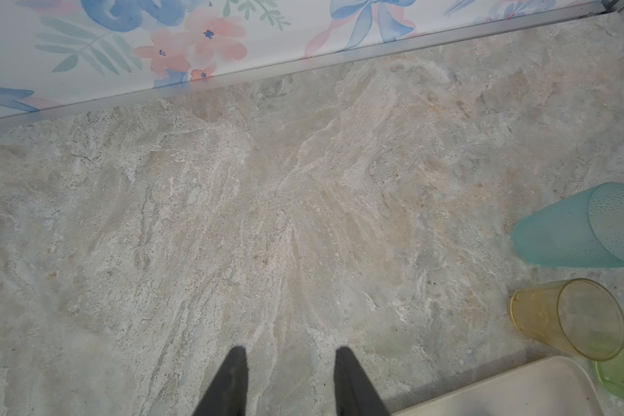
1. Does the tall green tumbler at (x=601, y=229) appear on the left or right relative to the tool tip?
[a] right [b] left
a
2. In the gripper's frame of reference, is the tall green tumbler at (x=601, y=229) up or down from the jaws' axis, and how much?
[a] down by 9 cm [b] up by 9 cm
a
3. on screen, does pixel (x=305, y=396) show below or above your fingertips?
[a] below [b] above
a
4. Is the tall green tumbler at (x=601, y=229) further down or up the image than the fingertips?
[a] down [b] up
b
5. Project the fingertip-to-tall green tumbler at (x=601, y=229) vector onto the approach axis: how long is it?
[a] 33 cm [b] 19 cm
b
